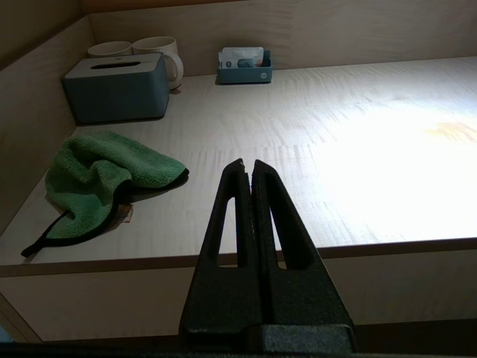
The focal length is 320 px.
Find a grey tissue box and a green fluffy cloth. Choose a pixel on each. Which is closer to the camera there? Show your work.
Grey tissue box: at (116, 86), depth ≈ 54.5 cm
Green fluffy cloth: at (105, 167), depth ≈ 39.2 cm
Comparison: 39.2 < 54.5
Closer to the camera: green fluffy cloth
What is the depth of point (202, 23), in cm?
68.5
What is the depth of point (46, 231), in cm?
36.5
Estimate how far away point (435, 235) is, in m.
0.34
